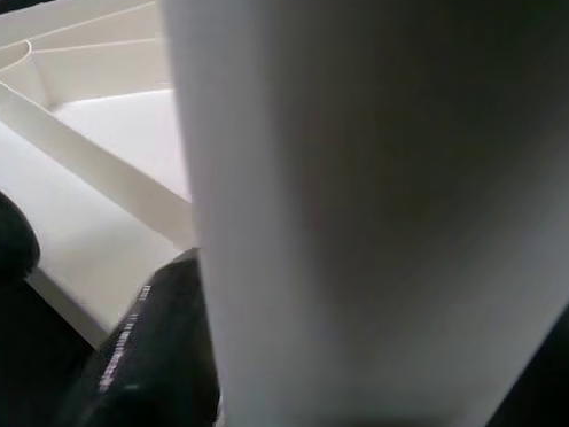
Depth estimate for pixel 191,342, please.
Roughly 6.3 centimeters
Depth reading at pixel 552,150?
Roughly 4.7 centimeters
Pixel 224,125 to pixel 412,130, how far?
Roughly 2.0 centimeters
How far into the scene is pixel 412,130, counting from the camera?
Roughly 4.5 centimeters
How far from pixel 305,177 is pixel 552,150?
Roughly 2.6 centimeters
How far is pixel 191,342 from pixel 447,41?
Roughly 4.8 centimeters
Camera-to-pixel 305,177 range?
Roughly 4.9 centimeters
